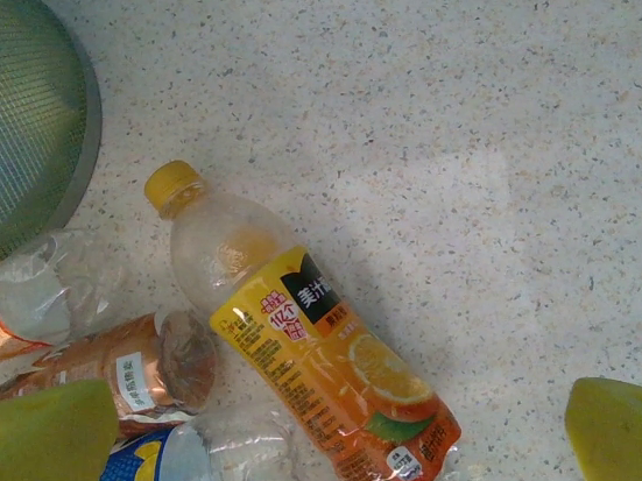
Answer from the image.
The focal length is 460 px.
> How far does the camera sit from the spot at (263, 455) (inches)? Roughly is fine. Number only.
9
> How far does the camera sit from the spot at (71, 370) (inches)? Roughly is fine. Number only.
9
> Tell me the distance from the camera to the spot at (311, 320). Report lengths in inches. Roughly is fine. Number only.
8
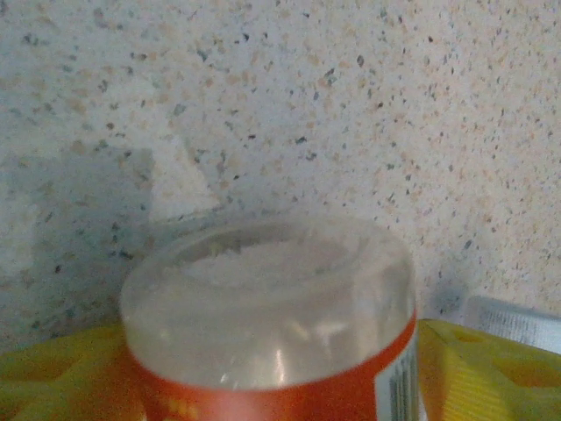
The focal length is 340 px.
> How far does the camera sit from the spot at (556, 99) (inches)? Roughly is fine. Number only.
7
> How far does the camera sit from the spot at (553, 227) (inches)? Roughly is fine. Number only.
8
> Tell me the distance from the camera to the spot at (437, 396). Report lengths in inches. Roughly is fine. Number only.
3
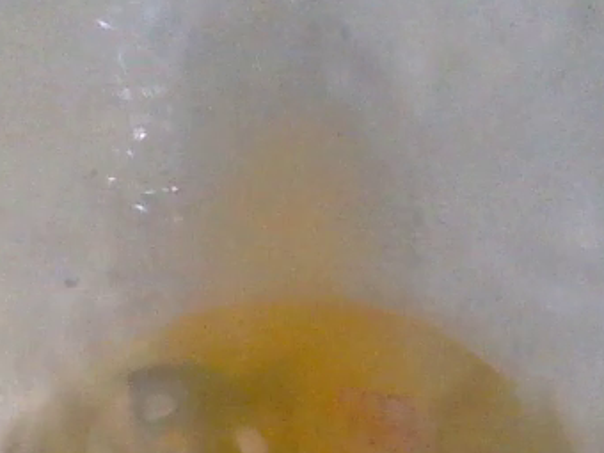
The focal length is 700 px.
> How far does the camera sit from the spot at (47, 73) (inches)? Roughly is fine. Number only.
5
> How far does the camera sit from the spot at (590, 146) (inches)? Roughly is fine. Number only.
5
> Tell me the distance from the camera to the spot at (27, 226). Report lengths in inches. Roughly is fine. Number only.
5
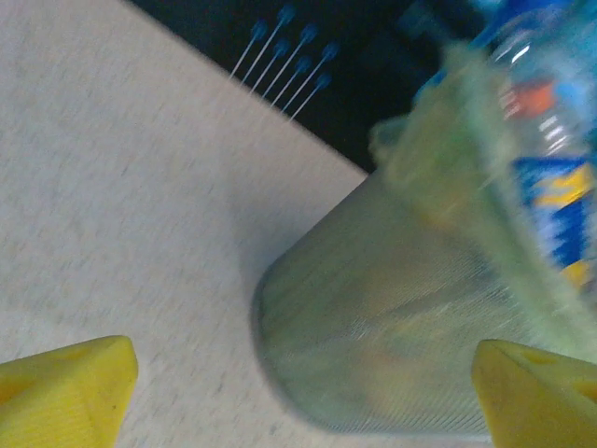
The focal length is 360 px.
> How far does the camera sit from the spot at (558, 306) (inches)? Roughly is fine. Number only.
6
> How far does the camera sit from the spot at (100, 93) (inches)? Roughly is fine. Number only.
16
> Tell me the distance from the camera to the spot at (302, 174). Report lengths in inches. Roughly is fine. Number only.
21
